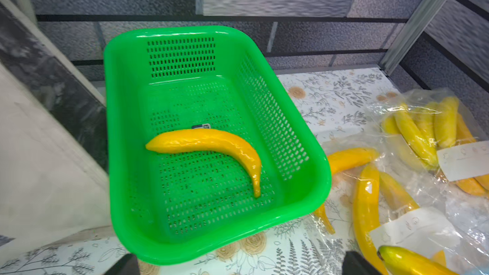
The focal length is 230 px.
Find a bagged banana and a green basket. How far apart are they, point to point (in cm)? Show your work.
Bagged banana: pixel (440, 144), depth ≈ 40.2 cm
Green basket: pixel (185, 76), depth ≈ 47.1 cm
Difference across the image ≈ 48.5 cm
Depth difference = 47.1 - 40.2 = 6.9 cm
Distance = √(difference across the image² + depth difference²) = √(48.5² + 6.9²) = 49.0 cm
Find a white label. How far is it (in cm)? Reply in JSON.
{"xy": [467, 160], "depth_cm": 38.5}
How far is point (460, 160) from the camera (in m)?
0.384
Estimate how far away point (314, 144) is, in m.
0.315
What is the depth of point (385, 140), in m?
0.448
